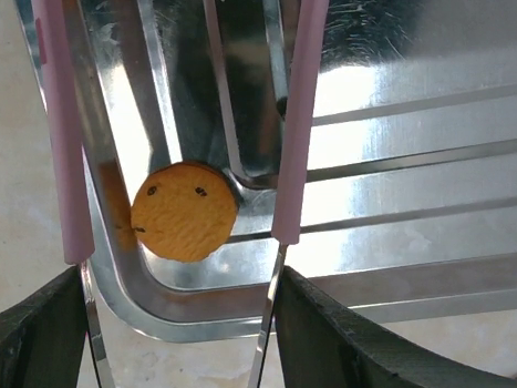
Judging by the image, how wide do you think the round orange cookie located at (185, 201) is, in centimetres? Roughly is fine. Say it as you would aloud.
Answer:
four centimetres
What's the camera's distance to the round orange cookie located at (185, 201), in centimetres? Roughly is fine. Say it as you would aloud.
Answer:
nineteen centimetres
